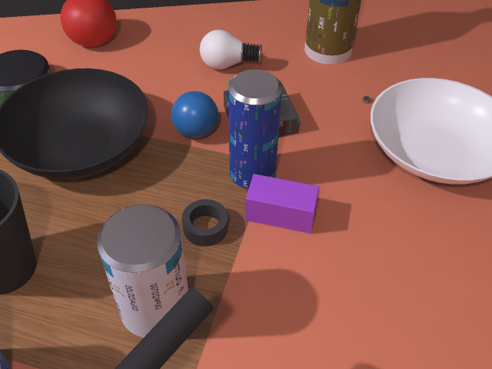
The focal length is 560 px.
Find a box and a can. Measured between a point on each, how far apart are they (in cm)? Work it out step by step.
Box: pixel (281, 203), depth ≈ 57.0 cm
Can: pixel (143, 264), depth ≈ 42.2 cm
Difference in the image plane ≈ 12.2 cm
Depth difference = 57.0 − 42.2 = 14.8 cm
Distance = √(difference in the image plane² + depth difference²) = √(12.2² + 14.8²) = 19.2 cm
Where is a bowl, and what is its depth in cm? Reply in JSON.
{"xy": [72, 123], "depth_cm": 69.3}
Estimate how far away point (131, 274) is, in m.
0.424
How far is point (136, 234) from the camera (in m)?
0.439
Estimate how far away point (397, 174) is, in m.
0.649
